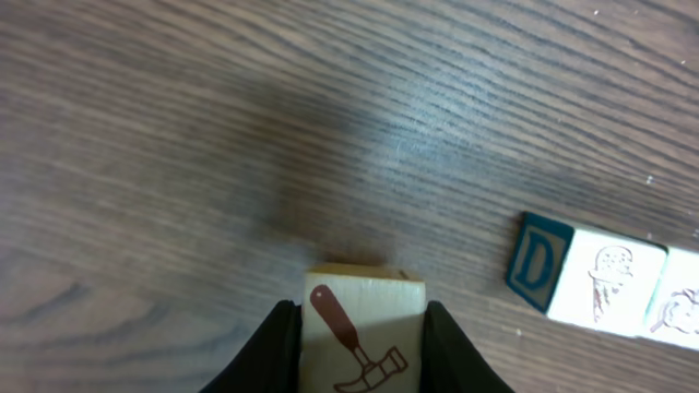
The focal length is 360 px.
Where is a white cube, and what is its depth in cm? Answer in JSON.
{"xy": [583, 273], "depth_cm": 10.6}
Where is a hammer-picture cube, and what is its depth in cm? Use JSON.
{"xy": [365, 305], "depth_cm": 8.2}
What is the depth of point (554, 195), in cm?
13.3
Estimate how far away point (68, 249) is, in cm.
12.9
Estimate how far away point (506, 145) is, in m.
0.130
